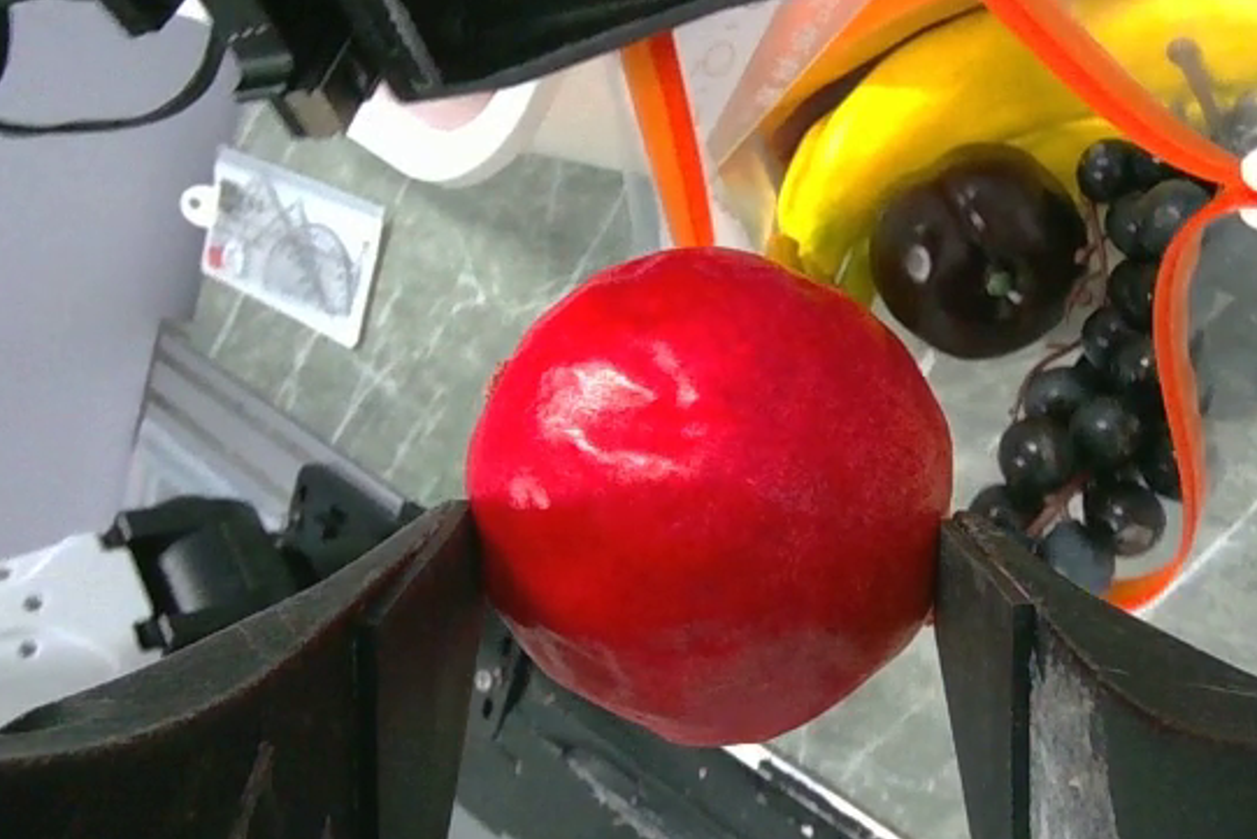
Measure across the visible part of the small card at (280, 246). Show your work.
Real size ≈ 8.5 cm
Edge pixels: (259, 301), (307, 177)
Apparent size = √((307 − 259)² + (301 − 177)²) = 133 px
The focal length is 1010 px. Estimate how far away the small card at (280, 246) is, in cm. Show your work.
Depth = focal length × real size ÷ apparent size = 1010 × 8.5 ÷ 133 = 64.5 cm
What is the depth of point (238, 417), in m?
0.64
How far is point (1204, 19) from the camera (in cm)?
24.5
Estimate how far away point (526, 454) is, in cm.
13.2
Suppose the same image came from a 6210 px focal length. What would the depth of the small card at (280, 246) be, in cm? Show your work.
Depth = focal length × real size ÷ apparent size = 6210 × 8.5 ÷ 133 = 396.9 cm
